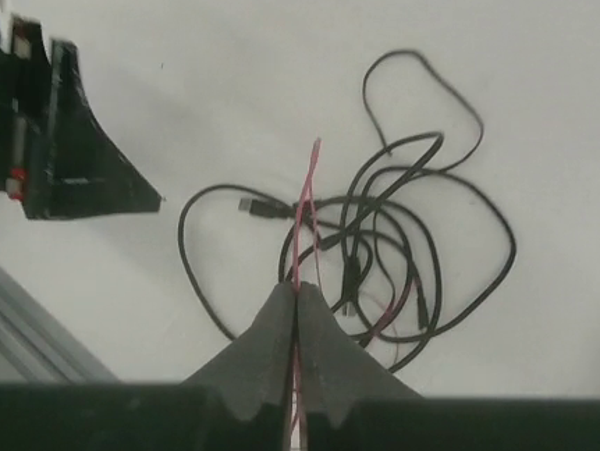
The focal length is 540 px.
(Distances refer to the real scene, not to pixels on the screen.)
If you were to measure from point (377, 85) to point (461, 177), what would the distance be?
133 mm

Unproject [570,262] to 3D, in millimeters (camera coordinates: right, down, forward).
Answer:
(243, 33, 482)

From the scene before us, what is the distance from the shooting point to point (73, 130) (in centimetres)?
30.6

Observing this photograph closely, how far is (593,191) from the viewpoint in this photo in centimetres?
50.3

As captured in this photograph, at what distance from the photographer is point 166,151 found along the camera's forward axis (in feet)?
1.860

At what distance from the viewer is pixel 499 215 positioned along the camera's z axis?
1.644ft

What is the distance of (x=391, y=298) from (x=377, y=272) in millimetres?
28

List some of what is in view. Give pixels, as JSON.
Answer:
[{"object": "thin red wire", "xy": [305, 195]}]

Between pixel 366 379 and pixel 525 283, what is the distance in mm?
443

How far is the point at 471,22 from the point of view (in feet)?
1.905

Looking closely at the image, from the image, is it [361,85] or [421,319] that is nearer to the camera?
[421,319]

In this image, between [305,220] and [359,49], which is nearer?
[305,220]

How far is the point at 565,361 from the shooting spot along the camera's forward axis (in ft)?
1.488

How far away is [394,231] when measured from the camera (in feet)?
1.658

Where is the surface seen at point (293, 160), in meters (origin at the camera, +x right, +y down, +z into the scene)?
(-0.007, -0.066, 0.545)

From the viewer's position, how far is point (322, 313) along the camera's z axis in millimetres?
116

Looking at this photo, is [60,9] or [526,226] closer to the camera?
[526,226]

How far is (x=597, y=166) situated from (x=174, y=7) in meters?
0.493
